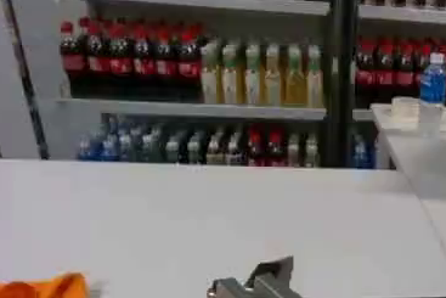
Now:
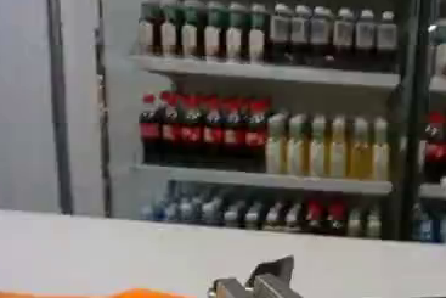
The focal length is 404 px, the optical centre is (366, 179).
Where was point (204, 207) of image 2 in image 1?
[144, 138]
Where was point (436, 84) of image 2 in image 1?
[366, 11]
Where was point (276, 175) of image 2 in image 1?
[213, 105]
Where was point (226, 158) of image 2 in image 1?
[160, 89]
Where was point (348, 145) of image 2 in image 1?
[283, 73]
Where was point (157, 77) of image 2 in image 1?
[71, 1]
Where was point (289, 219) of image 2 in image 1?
[231, 147]
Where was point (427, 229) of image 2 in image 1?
[361, 150]
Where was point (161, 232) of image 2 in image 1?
[109, 171]
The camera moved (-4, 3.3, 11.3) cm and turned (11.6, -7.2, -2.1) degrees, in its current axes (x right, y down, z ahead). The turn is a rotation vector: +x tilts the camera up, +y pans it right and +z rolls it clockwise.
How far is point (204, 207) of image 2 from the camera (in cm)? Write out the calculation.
In image 1: (144, 138)
Lens distortion: small
Corrected for the turn = (144, 138) rotated by (-11.6, 7.2, 2.1) degrees = (207, 213)
Parallax in y = 213 - 207 = 6 px, too small to triangulate
Depth by eye ~ 138.7 cm
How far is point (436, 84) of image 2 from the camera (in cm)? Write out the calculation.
In image 1: (366, 11)
Lens distortion: small
Corrected for the turn = (366, 11) rotated by (-11.6, 7.2, 2.1) degrees = (420, 101)
Parallax in y = 101 - 84 = 17 px
Pixels from centre = 101 - 179 = -78 px
Depth = (focal length * move down - pixels from centre * move ahead) / parallax = (404 * 3.3 - (-78) * 11.3) / 17 = (1333.2 - (-881.4)) / 17 = 2214.6 / 17 = 130.3 cm
